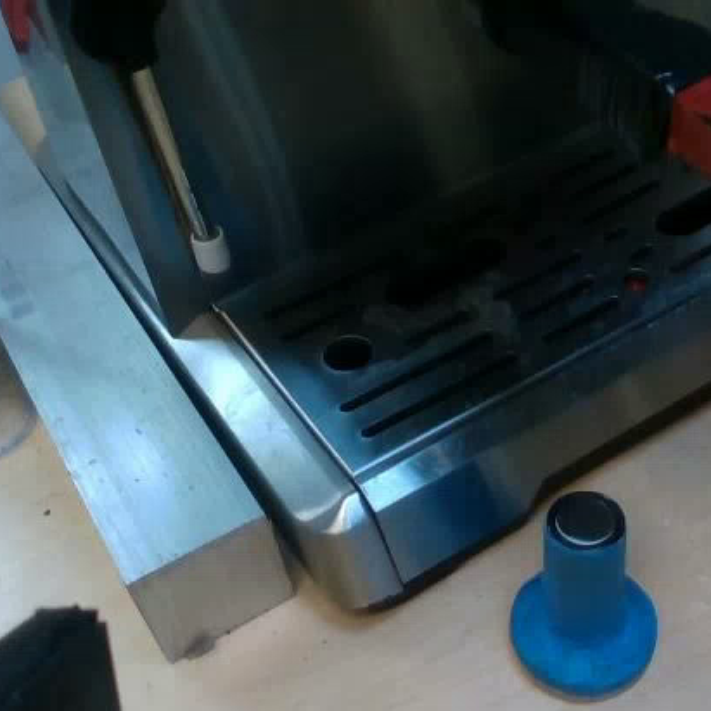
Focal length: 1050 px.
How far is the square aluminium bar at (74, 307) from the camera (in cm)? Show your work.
Real size ≈ 5.1 cm
Edges: (3, 345), (115, 286)
Apparent size = √((115 - 3)² + (345 - 286)²) = 127 px
Depth = focal length × real size / apparent size = 1050 × 5.1 / 127 = 42.2 cm
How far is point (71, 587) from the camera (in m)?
0.409
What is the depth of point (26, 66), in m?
0.443
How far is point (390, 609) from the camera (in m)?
0.387
